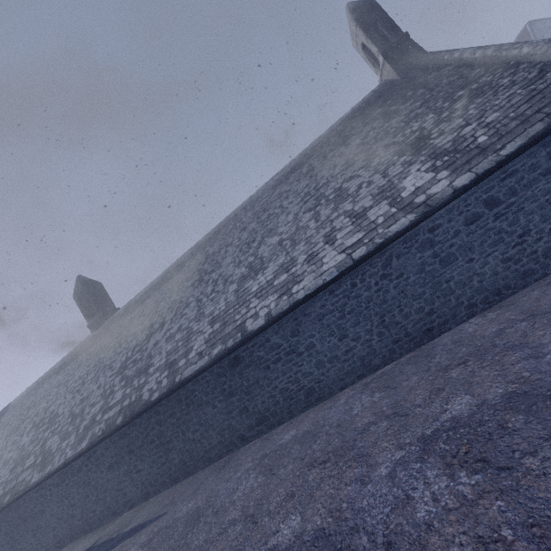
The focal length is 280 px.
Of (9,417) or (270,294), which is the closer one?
(270,294)

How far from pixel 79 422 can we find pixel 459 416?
15014 millimetres

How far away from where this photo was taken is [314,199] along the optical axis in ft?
36.1

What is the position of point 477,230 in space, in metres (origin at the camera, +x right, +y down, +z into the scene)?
(5.05, -1.12, 7.09)

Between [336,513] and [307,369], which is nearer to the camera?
[336,513]

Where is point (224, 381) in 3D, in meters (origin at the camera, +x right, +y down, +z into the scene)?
(-1.68, 3.48, 9.33)

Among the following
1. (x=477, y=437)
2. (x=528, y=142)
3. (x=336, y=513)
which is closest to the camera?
(x=477, y=437)

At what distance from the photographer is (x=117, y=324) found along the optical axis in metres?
18.0

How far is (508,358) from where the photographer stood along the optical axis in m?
4.85

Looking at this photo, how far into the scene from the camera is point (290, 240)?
10.4m

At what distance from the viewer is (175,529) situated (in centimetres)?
688

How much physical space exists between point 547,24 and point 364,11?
87.1 feet

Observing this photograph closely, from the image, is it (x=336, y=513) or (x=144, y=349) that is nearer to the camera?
(x=336, y=513)

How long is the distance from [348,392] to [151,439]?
24.6ft

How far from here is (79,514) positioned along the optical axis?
11531mm

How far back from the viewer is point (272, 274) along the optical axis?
9.91 m

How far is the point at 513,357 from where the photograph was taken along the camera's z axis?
4779 millimetres

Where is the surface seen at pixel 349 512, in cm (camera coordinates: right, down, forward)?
(103, 331, 396)

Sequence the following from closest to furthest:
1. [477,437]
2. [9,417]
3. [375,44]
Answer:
[477,437] < [375,44] < [9,417]

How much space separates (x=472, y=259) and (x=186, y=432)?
33.9 feet

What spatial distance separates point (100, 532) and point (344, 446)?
11.1m

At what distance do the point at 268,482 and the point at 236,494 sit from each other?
1.06 m

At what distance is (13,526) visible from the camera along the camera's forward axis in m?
12.7
